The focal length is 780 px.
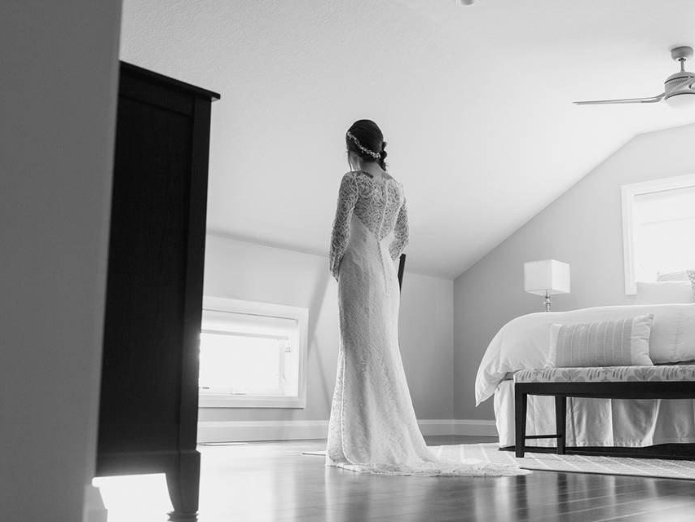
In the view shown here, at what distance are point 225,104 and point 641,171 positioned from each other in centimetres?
396

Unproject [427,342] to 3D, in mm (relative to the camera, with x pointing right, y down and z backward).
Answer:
(750, 761, -7283)

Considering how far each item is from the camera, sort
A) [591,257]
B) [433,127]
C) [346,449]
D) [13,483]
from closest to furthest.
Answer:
[13,483], [346,449], [433,127], [591,257]

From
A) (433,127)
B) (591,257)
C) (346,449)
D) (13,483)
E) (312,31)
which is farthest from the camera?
(591,257)

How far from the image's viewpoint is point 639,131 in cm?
682

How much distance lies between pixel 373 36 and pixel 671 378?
2.57 metres

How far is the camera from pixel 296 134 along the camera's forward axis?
17.0 ft

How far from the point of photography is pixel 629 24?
4.84 metres

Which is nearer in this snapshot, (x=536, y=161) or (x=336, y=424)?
(x=336, y=424)

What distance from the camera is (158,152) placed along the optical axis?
1662mm

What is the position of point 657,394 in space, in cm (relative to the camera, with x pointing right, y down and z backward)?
(144, 62, -357)

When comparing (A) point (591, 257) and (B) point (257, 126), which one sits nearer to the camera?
(B) point (257, 126)

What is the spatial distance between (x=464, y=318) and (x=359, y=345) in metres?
4.49

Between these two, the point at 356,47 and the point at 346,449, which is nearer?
the point at 346,449

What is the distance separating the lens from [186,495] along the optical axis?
1599 millimetres

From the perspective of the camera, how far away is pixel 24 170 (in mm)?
869

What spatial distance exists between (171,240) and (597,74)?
4.71m

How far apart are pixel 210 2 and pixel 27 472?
11.8ft

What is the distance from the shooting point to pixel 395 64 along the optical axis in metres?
4.95

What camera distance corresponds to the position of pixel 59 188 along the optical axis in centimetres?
89

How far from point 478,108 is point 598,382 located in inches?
102

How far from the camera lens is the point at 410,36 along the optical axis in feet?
15.7

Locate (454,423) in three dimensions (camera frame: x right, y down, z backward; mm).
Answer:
(1014, 1543, -7360)
